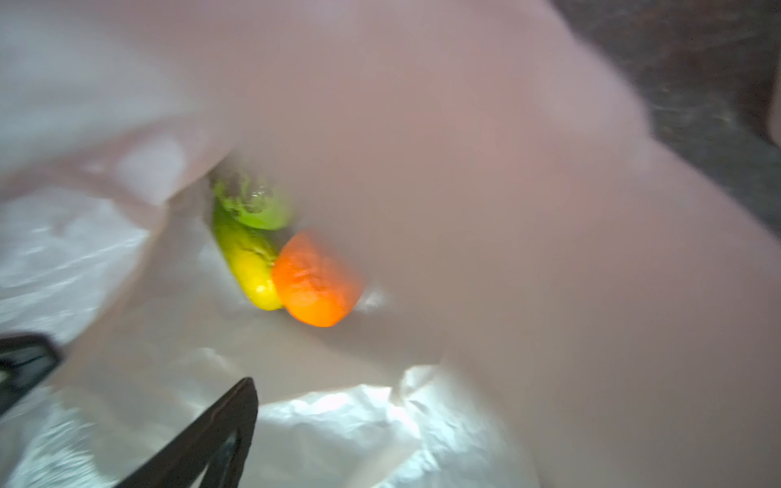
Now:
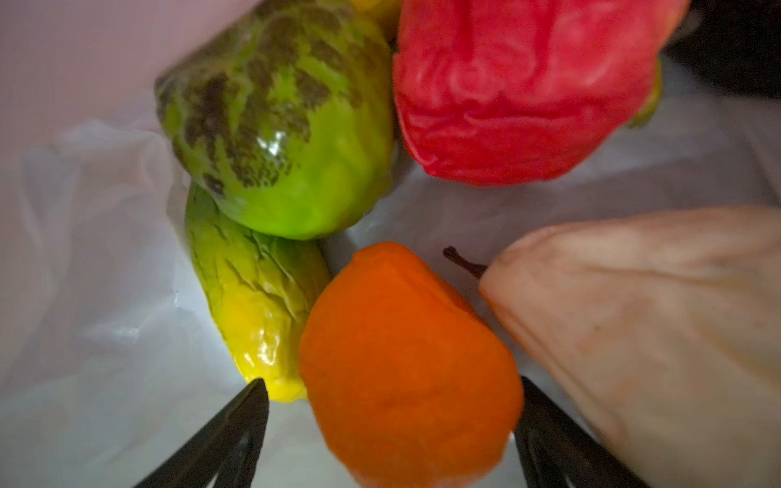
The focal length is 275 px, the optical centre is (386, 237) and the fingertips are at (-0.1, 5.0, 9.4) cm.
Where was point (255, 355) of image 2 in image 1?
[251, 281]
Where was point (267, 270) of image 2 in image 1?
[255, 242]
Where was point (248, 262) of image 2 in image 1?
[246, 239]
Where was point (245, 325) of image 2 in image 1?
[246, 268]
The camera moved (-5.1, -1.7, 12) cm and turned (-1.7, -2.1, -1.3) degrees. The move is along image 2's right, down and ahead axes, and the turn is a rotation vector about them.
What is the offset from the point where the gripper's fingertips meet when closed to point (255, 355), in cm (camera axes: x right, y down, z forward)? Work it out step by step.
Same point in image 1: (251, 281)
Lens distortion: small
Without the rotation = (251, 281) rotated by (1.7, 2.1, 1.3) degrees = (263, 269)
Disparity in y = 269 - 355 = -86 px
Pixels from centre = 269 - 237 = 32 px
Depth = (focal length × move down - pixels from centre × move ahead) / disparity = (275 × (-1.7) - 32 × 12) / (-86) = (-467.5 - 384) / (-86) = -851.5 / (-86) = 9.9 cm
Right of the camera ≈ -4.7 cm
Down from the camera ≈ 4.0 cm
From the fingertips = (right, down, depth) - fingertips = (-4.7, 4.0, 9.9) - (-0.1, 5.0, 9.4) = (-4.6, -1.0, 0.5) cm
Would closing now pinch that exact spot? maybe
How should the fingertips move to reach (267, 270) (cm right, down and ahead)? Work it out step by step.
Same point in image 1: (255, 242)
Lens distortion: small
Without the rotation = (255, 242) rotated by (1.7, 2.1, 1.3) degrees = (267, 231)
Disparity in y = 231 - 270 = -39 px
Pixels from centre = 231 - 237 = -6 px
Depth = (focal length × move down - pixels from centre × move ahead) / disparity = (275 × (-1.7) - (-6) × 12) / (-39) = (-467.5 - (-72)) / (-39) = -395.5 / (-39) = 10.1 cm
Right of the camera = (x - centre x) × depth / focal length = (267 - 386) × 10.1 / 275 = -4.4 cm
Down from the camera = (y - centre y) × depth / focal length = (270 - 237) × 10.1 / 275 = 1.2 cm
From the fingertips = (right, down, depth) - fingertips = (-4.4, 1.2, 10.1) - (-0.1, 5.0, 9.4) = (-4.3, -3.8, 0.7) cm
Would closing now pinch that exact spot? no
